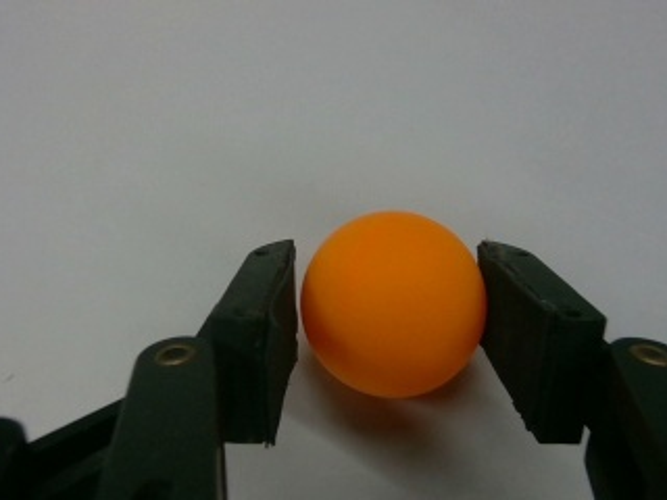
Between the surface at (x=324, y=340) and the surface at (x=353, y=132), the one that lies farther from the camera is the surface at (x=353, y=132).
In camera coordinates, the surface at (x=188, y=436) has a depth of 2.1 in.
The z-distance from the camera to the surface at (x=138, y=21) is 7.0 in.
From the viewpoint of this photo, the surface at (x=126, y=169) is 5.6 in away.
The surface at (x=19, y=276) sits 5.0 in from the camera.
The z-distance from the camera to the surface at (x=332, y=53) is 6.6 in.
The distance separating the surface at (x=188, y=436) and the surface at (x=138, y=21) is roughly 7.0 in.
